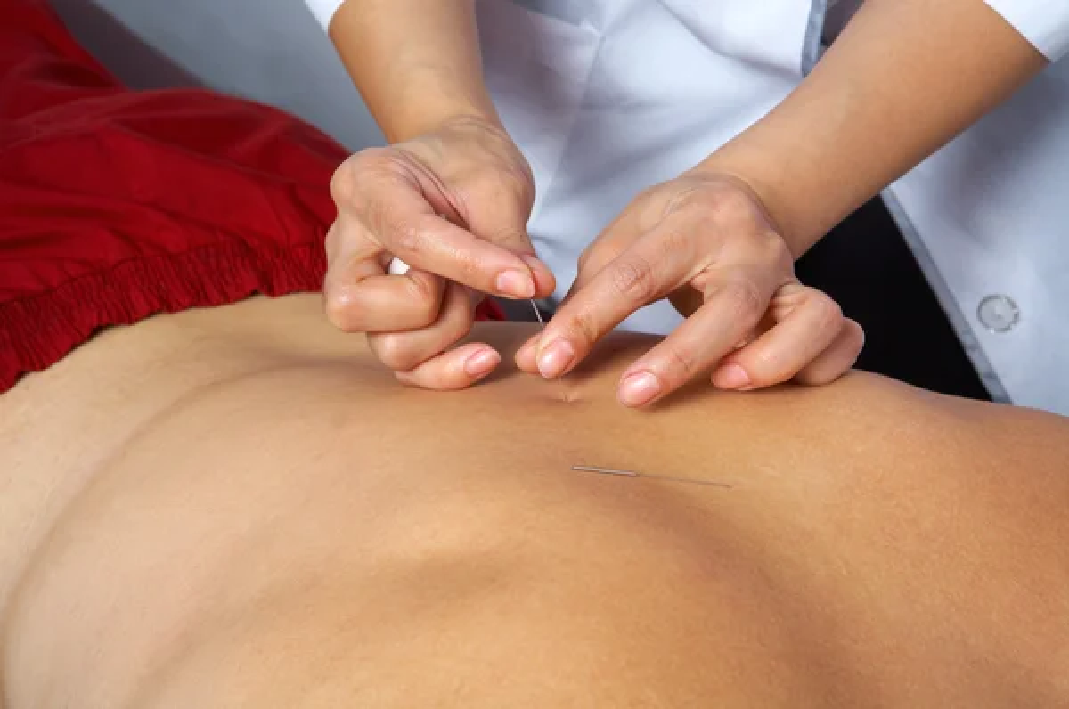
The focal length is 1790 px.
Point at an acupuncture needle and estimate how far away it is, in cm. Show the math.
Location: (647, 476)
Endpoints: (572, 467), (731, 485)
Size in pixels = sqrt((731 - 572)^2 + (485 - 467)^2) = 160 px
Actual size: about 6.3 cm
Distance from the camera = focal length * actual size / size in pixels = 1790 * 6.3 / 160 = 70.5 cm
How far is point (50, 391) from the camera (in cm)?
87.4
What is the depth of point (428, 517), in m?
0.692
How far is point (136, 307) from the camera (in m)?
0.901
